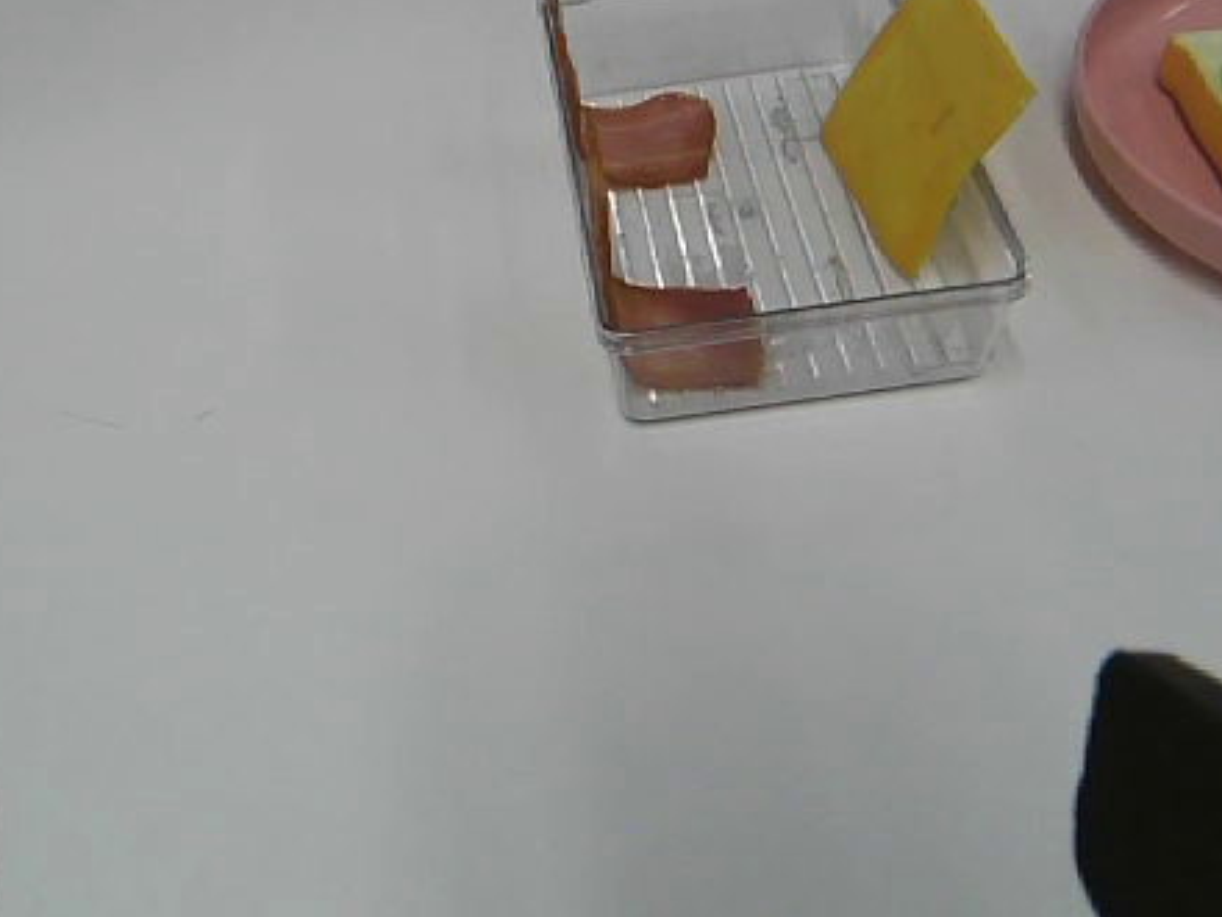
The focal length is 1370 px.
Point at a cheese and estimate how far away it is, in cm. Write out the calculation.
Position in the image: (926, 106)
Opposite edges: (862, 212), (987, 12)
Size in pixels = sqrt((987 - 862)**2 + (212 - 12)**2) = 236 px
Physical size ~ 8.0 cm
Depth = focal length * physical size / size in pixels = 1370 * 8.0 / 236 = 46.4 cm
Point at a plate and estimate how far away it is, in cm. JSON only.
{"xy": [1120, 98], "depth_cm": 52.6}
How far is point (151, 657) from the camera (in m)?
0.413
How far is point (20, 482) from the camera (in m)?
0.462
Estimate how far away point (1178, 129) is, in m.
0.516
